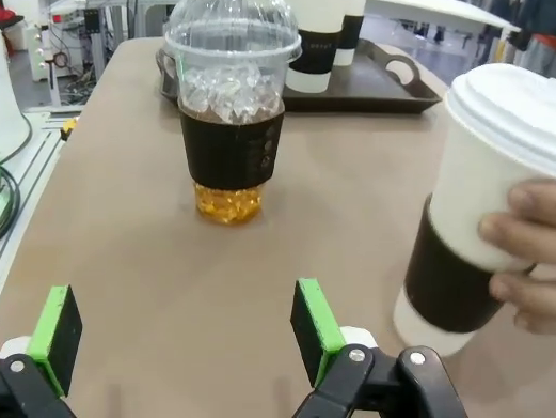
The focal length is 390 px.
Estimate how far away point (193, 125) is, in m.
0.258
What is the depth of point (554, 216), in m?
0.111
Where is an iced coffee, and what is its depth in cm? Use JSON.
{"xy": [231, 119], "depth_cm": 24.9}
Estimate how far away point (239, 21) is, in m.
0.221
